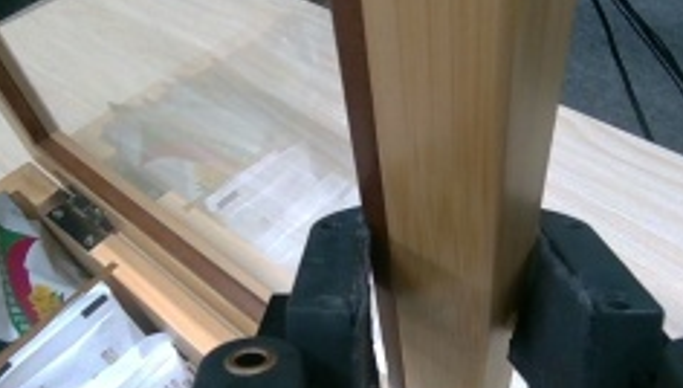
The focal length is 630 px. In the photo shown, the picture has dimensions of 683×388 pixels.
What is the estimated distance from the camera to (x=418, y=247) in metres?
0.089

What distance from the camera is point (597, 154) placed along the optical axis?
33.9cm

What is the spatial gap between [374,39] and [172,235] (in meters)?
0.186

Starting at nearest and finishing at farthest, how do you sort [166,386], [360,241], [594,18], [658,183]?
1. [360,241]
2. [166,386]
3. [658,183]
4. [594,18]

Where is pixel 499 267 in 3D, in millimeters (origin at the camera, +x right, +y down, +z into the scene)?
(21, 10, 83)

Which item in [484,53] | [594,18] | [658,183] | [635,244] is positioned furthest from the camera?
[594,18]

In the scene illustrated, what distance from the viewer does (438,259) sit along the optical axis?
8.7 centimetres

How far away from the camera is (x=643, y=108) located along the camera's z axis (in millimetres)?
1238

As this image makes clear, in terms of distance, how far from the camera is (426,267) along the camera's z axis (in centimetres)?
9.0

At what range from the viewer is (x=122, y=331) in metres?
0.233

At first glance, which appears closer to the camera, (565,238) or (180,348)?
(565,238)

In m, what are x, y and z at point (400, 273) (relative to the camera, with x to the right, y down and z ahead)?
(0.009, 0.012, 0.095)

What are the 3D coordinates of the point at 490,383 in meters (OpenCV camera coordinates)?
(0.026, 0.033, 0.105)

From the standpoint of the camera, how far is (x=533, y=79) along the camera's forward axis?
67 millimetres

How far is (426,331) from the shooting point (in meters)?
0.103

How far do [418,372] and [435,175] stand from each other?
0.185 feet

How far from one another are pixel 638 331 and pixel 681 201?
277 mm

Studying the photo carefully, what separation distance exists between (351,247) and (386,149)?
16mm

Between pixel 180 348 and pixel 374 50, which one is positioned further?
pixel 180 348

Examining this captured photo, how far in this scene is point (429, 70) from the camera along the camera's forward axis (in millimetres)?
67

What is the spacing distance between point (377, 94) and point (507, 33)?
0.019m

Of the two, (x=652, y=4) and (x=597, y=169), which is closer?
(x=597, y=169)
